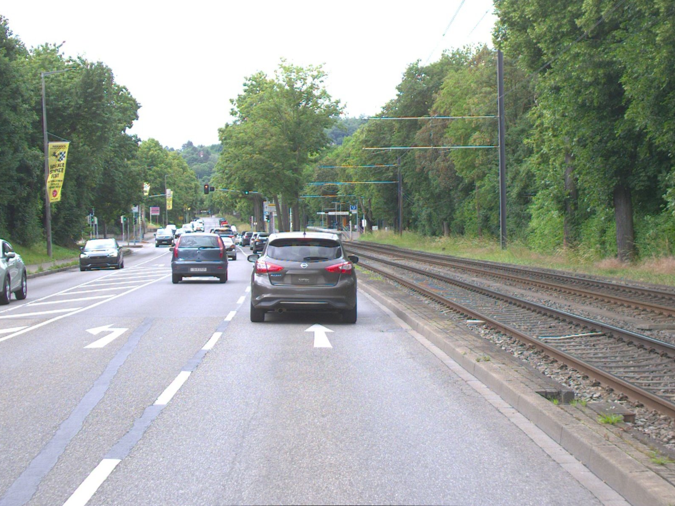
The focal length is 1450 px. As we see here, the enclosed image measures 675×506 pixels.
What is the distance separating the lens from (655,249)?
48.5 m

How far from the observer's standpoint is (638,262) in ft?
159

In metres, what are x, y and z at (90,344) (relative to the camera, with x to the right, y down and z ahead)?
(-3.32, 1.23, 19.43)

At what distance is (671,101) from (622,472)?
33501 millimetres

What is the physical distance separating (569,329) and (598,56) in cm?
2437

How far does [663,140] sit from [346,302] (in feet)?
86.8

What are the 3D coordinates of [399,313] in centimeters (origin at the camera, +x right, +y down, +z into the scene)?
(116, 113, 2698)

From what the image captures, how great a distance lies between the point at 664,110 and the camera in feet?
135

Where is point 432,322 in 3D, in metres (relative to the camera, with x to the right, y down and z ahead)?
(1.47, 1.07, 22.41)

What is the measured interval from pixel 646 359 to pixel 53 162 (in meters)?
58.8

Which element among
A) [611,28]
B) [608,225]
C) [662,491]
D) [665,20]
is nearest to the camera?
[662,491]

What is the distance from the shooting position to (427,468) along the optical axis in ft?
30.8

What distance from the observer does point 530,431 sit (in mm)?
11070

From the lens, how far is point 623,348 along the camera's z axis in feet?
66.3

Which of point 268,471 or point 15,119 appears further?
point 15,119

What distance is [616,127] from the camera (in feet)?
157

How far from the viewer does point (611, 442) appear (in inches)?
375

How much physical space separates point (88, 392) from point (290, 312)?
9687mm

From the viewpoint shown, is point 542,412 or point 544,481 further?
point 542,412

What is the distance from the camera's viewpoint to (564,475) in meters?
9.00

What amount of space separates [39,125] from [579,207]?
1169 inches

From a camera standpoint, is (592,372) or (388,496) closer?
(388,496)

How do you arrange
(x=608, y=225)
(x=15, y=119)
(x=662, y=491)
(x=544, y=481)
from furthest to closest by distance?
(x=15, y=119)
(x=608, y=225)
(x=544, y=481)
(x=662, y=491)
